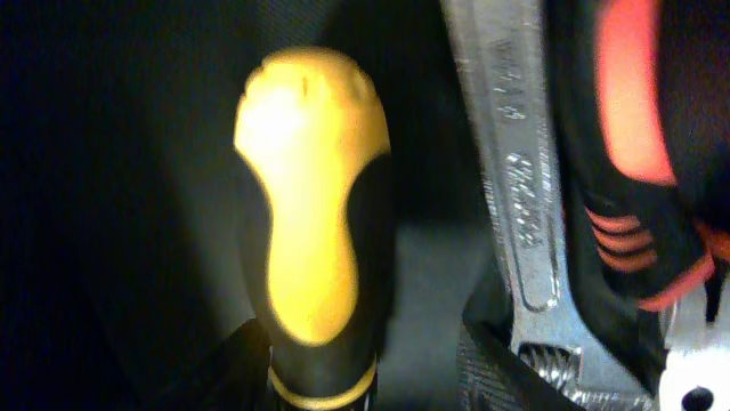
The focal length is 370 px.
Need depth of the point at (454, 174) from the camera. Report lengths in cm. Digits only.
8.5
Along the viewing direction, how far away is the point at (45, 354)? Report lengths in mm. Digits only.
94
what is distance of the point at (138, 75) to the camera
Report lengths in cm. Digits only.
8.1
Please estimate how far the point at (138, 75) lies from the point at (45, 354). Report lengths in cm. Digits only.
7.5
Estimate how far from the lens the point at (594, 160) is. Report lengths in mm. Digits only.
67
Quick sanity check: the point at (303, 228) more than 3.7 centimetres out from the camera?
Yes
